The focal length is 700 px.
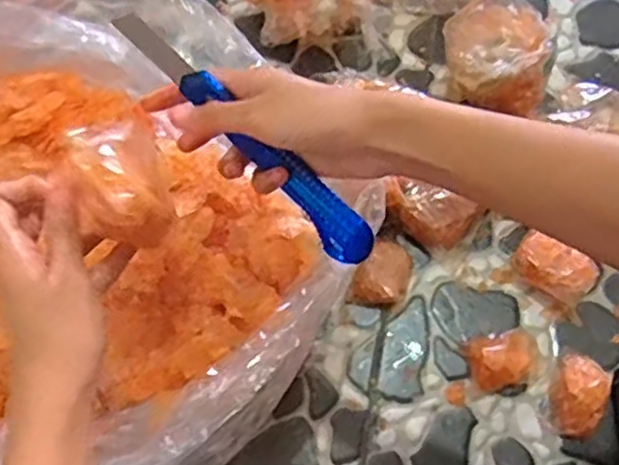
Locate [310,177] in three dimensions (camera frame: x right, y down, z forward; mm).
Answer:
(1, -32, 403)

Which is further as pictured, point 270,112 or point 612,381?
point 612,381

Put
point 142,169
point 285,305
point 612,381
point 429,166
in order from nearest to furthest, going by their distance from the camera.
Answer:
point 429,166 < point 142,169 < point 285,305 < point 612,381

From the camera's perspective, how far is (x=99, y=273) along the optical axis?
38.5cm

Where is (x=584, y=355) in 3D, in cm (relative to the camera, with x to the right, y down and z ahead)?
(27.0, 12.1, 67.5)

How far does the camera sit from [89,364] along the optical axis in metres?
0.325

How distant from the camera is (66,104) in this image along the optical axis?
0.572 metres

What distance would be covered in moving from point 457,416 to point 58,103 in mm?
452

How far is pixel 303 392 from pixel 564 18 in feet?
1.753

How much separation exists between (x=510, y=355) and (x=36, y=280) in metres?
0.471

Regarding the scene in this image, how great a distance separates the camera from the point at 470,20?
723 mm

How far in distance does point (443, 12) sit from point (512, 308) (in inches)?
14.08

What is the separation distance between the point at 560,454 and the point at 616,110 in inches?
14.51

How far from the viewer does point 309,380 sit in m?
0.680

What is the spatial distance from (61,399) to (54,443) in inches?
0.76

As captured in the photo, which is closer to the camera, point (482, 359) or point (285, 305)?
point (285, 305)

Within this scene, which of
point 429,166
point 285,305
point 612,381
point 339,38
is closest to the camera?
point 429,166

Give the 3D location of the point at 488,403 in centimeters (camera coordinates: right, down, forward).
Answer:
(17.2, 16.4, 66.7)

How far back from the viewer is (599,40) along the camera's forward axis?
816 mm

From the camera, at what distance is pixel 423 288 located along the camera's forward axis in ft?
2.348

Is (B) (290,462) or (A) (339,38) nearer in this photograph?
(B) (290,462)

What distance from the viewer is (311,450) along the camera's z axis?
0.661 m

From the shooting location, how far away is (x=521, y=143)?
310 mm
